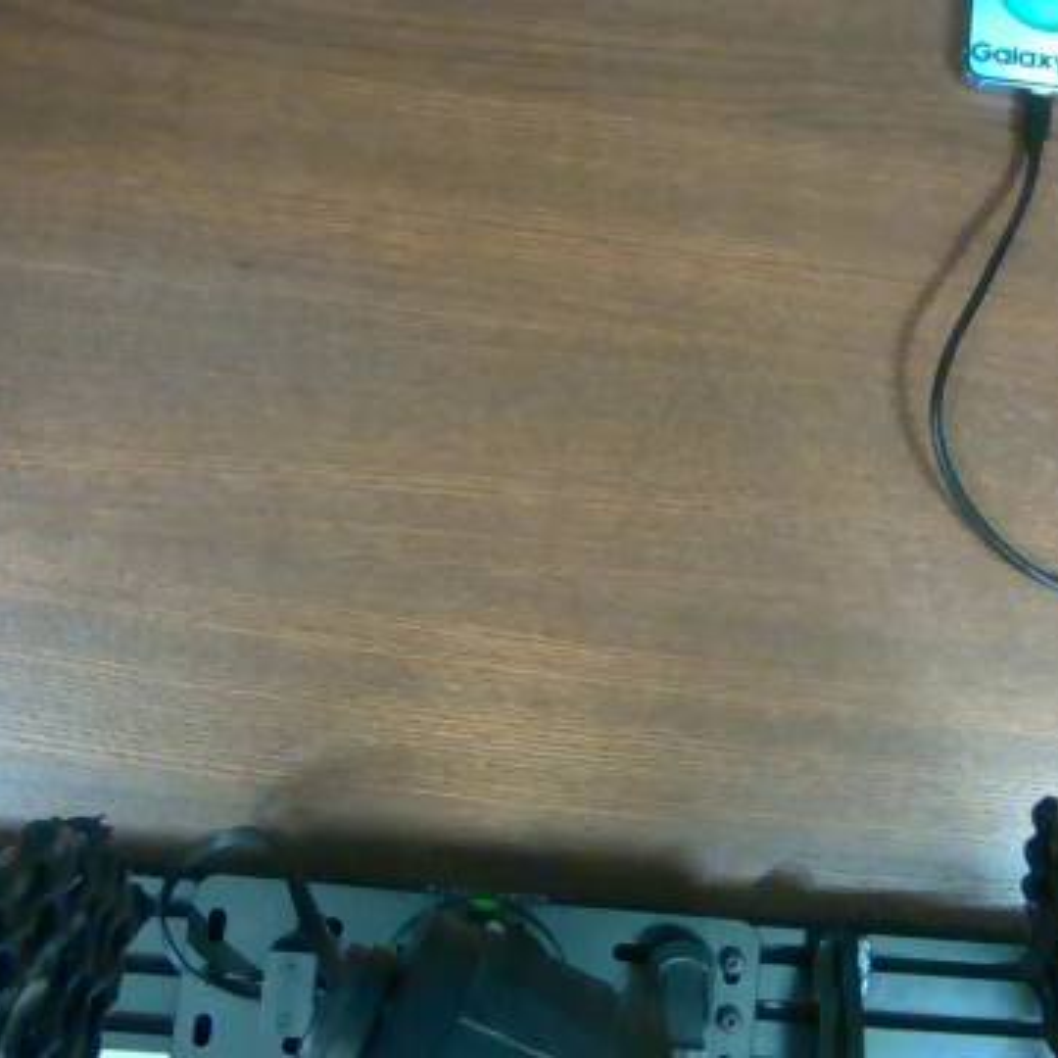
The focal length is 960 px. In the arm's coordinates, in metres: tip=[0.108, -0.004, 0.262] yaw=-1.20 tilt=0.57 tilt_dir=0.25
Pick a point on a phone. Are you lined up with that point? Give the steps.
Phone: at (1047, 42)
Where the gripper would land: (528, 695)
Error right in the image ≈ 0.215 m
Error up in the image ≈ 0.275 m
Image right, in the arm's axes = (cos(yaw), sin(yaw)) = (cos(-1.20), sin(-1.20)) = (0.362, -0.932)
Image up, in the arm's axes = (-sin(yaw), cos(yaw)) = (0.932, 0.362)
Move = error right × image right + error up × image up = 0.215 × (0.362, -0.932) + 0.275 × (0.932, 0.362) = (0.334, -0.101) m
New position = tip + move = (0.108, -0.004) + (0.334, -0.101) = (0.442, -0.105) m
Distance to move = √(0.334² + (-0.101)²) = 0.349 m
Lined up (within 0.02 m)? 0.349 ≥ 0.02, so no
